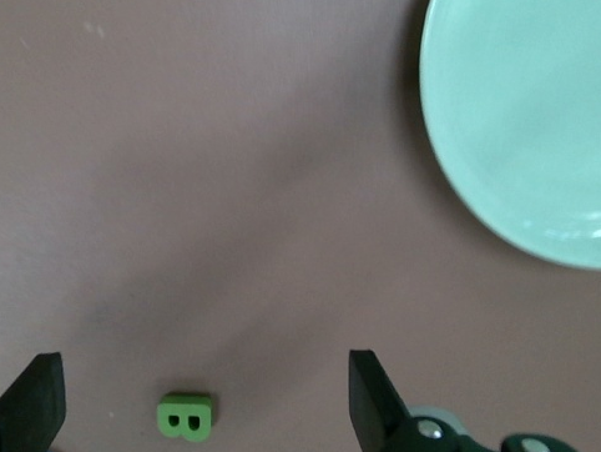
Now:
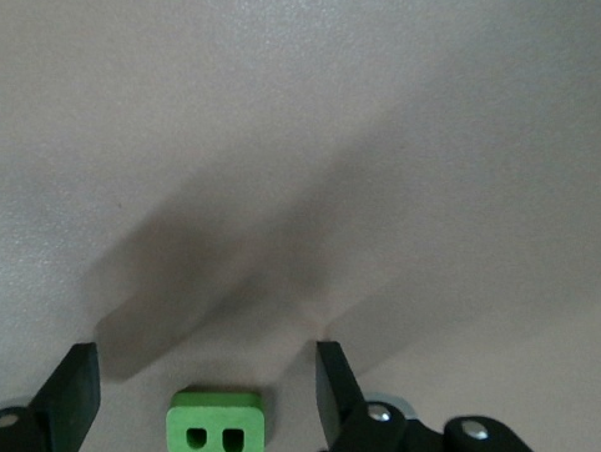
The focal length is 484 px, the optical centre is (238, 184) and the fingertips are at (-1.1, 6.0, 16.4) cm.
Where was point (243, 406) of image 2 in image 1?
[199, 404]
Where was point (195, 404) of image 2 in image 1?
[173, 402]
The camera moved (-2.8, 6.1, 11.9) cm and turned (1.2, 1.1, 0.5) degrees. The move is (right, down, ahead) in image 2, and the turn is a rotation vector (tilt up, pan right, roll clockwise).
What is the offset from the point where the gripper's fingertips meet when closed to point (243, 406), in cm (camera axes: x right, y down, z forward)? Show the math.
Same point in image 1: (199, 404)
Lens distortion: small
Corrected for the turn = (199, 404) rotated by (-1.2, -1.1, -0.5) degrees = (191, 417)
Disparity in x = 191 - 243 = -52 px
Pixels from centre = 191 - 238 = -47 px
Depth = (focal length * move right - pixels from centre * move ahead) / disparity = (484 * (-2.8) - (-47) * 11.9) / (-52) = (-1355.2 - (-559.3)) / (-52) = -795.9 / (-52) = 15.3 cm
Right of the camera = (x - centre x) * depth / focal length = (243 - 238) * 15.3 / 484 = 0.2 cm
Down from the camera = (y - centre y) * depth / focal length = (406 - 184) * 15.3 / 484 = 7.0 cm
From the fingertips = (right, down, depth) - fingertips = (0.2, 7.0, 15.3) - (-1.1, 6.0, 16.4) = (1.3, 1.0, -1.1) cm
Between the fingers? maybe
